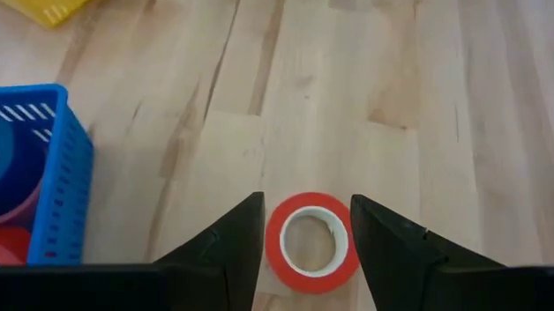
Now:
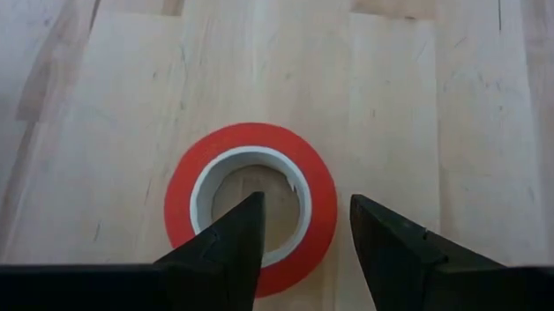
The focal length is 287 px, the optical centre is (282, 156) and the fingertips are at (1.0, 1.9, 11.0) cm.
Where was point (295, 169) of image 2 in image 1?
[338, 221]
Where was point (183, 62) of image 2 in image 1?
[263, 146]
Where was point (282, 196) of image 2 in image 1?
[325, 236]
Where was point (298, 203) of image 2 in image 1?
[334, 241]
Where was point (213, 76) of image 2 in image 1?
[282, 157]
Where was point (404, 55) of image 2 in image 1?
[400, 152]
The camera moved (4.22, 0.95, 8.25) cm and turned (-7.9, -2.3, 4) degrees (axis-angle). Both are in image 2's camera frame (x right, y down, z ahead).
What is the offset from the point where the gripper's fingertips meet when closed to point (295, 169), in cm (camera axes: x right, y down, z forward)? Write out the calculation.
Match in image 1: (338, 221)
Lens distortion: small
Corrected for the turn = (338, 221) rotated by (7.9, 2.3, -4) degrees = (352, 176)
Shift in x = 352 - 295 = 57 px
Pixels from centre = 352 - 282 = 70 px
Depth = (focal length · move right - pixels from centre · move ahead) / shift = (287 · 4.22 - 70 · 8.25) / 57 = (1211.14 - 577.5) / 57 = 633.64 / 57 = 11.1 cm
Right of the camera = (x - centre x) · depth / focal length = (295 - 282) · 11.1 / 287 = 0.5 cm
Down from the camera = (y - centre y) · depth / focal length = (169 - 156) · 11.1 / 287 = 0.5 cm
From the fingertips = (right, down, depth) - fingertips = (0.5, 0.5, 11.1) - (1.0, 1.9, 11.0) = (-0.5, -1.4, 0.1) cm
If I closed now, would that point be between the fingertips? maybe
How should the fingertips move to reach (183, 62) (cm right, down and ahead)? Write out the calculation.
Match in image 1: (263, 146)
Lens distortion: small
Corrected for the turn = (263, 146) rotated by (7.9, 2.3, -4) degrees = (272, 107)
Shift in x = 272 - 183 = 89 px
Pixels from centre = 272 - 282 = -10 px
Depth = (focal length · move right - pixels from centre · move ahead) / shift = (287 · 4.22 - (-10) · 8.25) / 89 = (1211.14 - (-82.5)) / 89 = 1293.64 / 89 = 14.5 cm
Right of the camera = (x - centre x) · depth / focal length = (183 - 282) · 14.5 / 287 = -5.0 cm
Down from the camera = (y - centre y) · depth / focal length = (62 - 156) · 14.5 / 287 = -4.7 cm
From the fingertips = (right, down, depth) - fingertips = (-5.0, -4.7, 14.5) - (1.0, 1.9, 11.0) = (-6.0, -6.6, 3.5) cm
If I closed now, would that point be between the fingertips? no
